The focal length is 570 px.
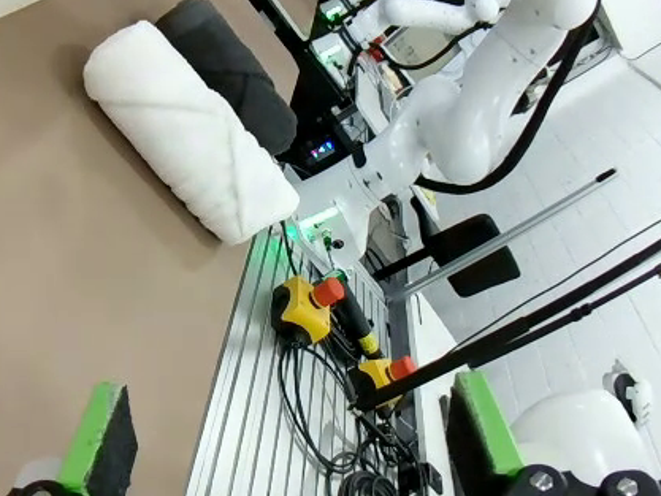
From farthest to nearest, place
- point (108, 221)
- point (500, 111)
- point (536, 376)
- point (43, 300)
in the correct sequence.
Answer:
point (536, 376) > point (500, 111) > point (108, 221) > point (43, 300)

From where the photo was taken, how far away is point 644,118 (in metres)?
3.058

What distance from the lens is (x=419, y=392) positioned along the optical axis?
110.2 cm

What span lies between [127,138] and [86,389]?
23.3cm

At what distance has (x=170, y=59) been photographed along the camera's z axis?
44.2cm

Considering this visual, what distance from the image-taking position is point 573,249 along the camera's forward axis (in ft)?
8.959

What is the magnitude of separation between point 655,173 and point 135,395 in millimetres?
3022

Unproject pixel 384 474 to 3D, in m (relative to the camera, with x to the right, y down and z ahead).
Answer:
(0.089, 0.356, 0.856)

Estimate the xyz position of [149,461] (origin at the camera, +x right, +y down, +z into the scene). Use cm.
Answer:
(-10.8, 13.1, 32.2)

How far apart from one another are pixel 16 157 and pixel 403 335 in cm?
102.7

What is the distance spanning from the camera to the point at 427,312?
143.6 centimetres

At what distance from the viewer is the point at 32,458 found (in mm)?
252

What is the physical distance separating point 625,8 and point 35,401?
4415 millimetres

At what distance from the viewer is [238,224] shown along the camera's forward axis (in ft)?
1.588

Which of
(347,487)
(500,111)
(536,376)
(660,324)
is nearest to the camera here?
(347,487)

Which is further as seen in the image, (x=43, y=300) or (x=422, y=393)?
(x=422, y=393)

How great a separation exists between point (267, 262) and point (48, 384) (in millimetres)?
624

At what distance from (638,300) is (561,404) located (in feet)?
7.341

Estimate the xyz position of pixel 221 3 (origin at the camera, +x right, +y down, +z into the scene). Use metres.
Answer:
(-0.178, -0.408, 0.889)

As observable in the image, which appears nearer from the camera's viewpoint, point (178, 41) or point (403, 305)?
point (178, 41)

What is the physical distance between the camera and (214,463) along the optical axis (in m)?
0.570

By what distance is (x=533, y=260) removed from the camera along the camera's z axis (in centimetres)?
286.0
